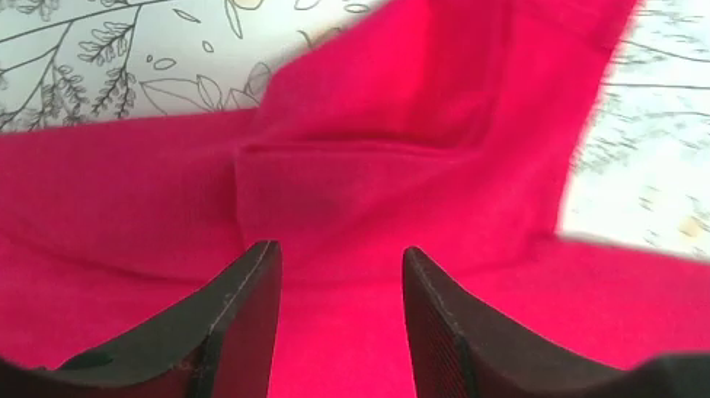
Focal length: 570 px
the red t-shirt near (427,130) lateral side:
right
the red t-shirt near (427,130) depth estimate:
0.19m
